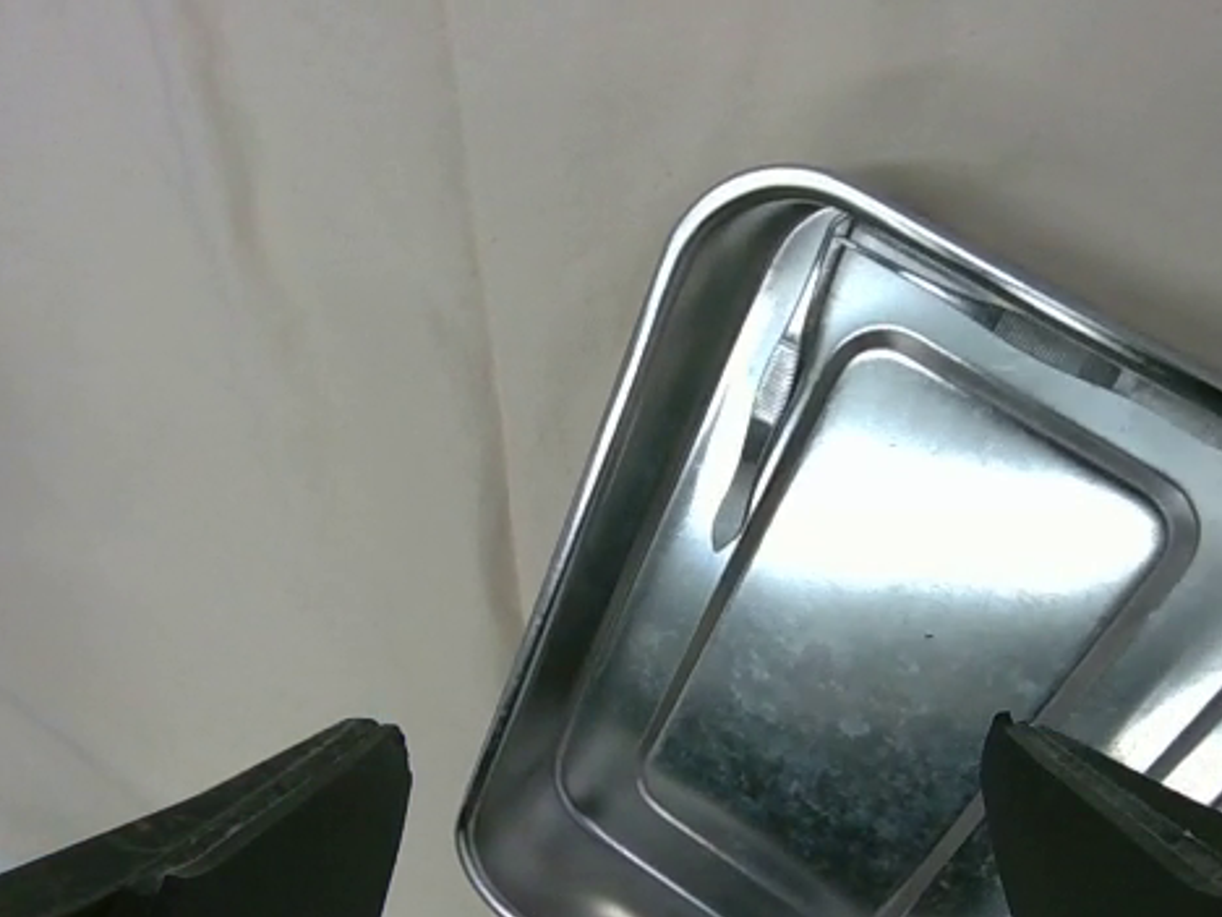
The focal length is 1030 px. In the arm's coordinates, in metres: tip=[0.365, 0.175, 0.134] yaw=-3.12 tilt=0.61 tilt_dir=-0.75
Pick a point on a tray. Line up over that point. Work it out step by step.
Tray: at (899, 500)
Spot straight below the gripper: (914, 472)
Error right in the image ≈ -0.004 m
Error up in the image ≈ -0.008 m
Image right, in the arm's axes = (cos(yaw), sin(yaw)) = (cos(-3.12), sin(-3.12)) = (-1.000, -0.022)
Image up, in the arm's axes = (-sin(yaw), cos(yaw)) = (0.022, -1.000)
Move = error right × image right + error up × image up = -0.004 × (-1.000, -0.022) + (-0.008) × (0.022, -1.000) = (0.004, 0.008) m
New position = tip + move = (0.365, 0.175) + (0.004, 0.008) = (0.369, 0.183) m
Distance to move = √(0.004² + 0.008²) = 0.009 m
Lined up already (within 0.02 m)? 0.009 < 0.02, so yes
